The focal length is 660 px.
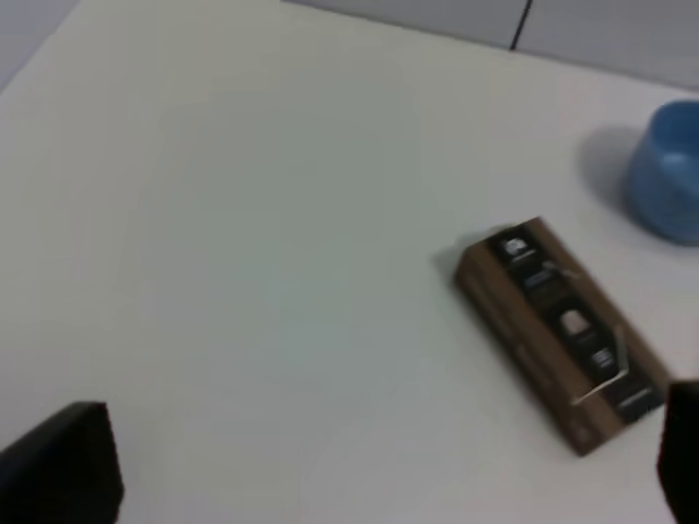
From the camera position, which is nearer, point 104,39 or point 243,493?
point 243,493

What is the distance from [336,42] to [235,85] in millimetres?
118

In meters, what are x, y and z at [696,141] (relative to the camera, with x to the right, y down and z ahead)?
(0.283, -0.095, 0.547)

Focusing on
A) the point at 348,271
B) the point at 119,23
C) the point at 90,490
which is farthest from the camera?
the point at 119,23

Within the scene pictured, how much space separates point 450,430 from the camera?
38.3 centimetres

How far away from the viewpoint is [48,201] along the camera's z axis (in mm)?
445

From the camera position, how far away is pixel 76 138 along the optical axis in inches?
19.19

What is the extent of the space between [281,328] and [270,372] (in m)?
0.032

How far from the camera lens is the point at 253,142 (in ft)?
1.680

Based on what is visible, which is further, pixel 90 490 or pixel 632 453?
pixel 632 453

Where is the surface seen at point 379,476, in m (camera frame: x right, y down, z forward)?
(0.017, 0.118, 0.359)

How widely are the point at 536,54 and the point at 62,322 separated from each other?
1.577 ft

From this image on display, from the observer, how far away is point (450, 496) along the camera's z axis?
0.359 meters

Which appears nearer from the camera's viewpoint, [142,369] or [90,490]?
[90,490]

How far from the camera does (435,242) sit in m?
0.473

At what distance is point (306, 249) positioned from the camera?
0.452m

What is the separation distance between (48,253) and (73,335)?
6.5 cm

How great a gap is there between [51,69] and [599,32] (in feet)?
1.548

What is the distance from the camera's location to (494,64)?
0.626 metres

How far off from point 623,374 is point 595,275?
0.103 metres

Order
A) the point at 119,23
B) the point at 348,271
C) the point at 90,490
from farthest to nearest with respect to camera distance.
the point at 119,23
the point at 348,271
the point at 90,490

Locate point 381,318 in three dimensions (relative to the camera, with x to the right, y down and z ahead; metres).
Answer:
(0.021, 0.039, 0.425)

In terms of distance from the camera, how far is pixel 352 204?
48.5cm
